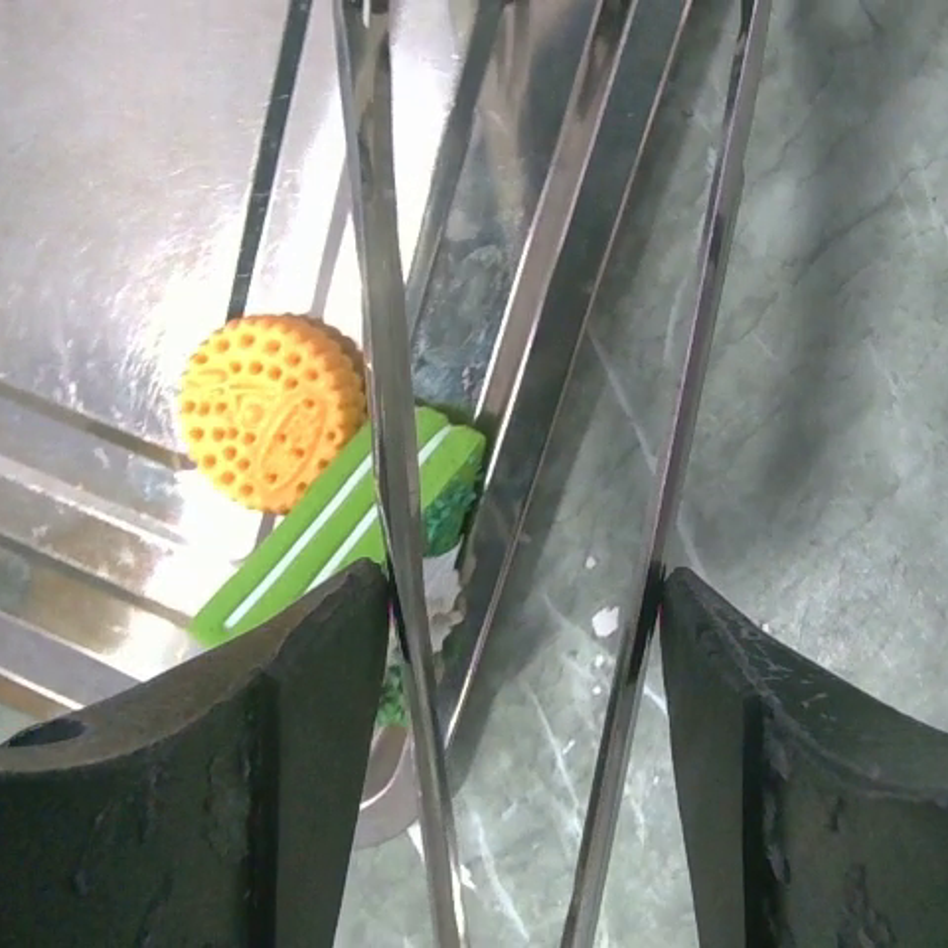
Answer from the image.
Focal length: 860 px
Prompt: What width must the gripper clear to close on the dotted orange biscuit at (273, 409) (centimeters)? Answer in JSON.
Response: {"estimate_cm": 4.2}

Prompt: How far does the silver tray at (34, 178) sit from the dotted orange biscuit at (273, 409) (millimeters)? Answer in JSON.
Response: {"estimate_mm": 92}

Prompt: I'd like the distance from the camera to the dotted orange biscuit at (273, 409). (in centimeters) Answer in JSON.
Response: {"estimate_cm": 20.3}

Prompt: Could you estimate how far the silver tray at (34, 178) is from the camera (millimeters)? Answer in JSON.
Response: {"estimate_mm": 218}

